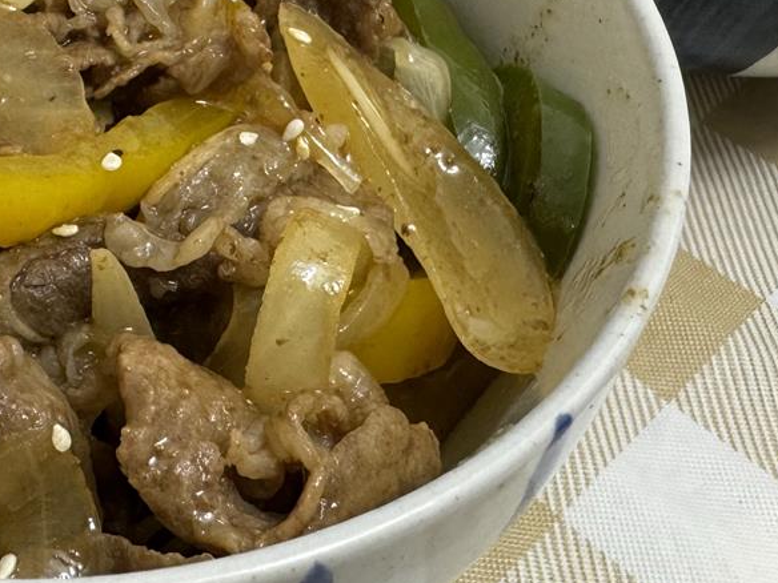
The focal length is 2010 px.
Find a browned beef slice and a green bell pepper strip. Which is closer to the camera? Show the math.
Browned beef slice: at (259, 450), depth ≈ 21.4 cm
Green bell pepper strip: at (408, 1), depth ≈ 26.3 cm
Compare the depths: 21.4 < 26.3
Closer to the camera: browned beef slice
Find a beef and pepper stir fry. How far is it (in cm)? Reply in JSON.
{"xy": [37, 200], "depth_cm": 23.0}
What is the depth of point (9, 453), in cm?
21.4
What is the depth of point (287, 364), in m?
0.223
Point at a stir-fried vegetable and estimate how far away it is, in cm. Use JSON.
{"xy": [5, 177], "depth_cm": 22.9}
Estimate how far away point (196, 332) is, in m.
0.238
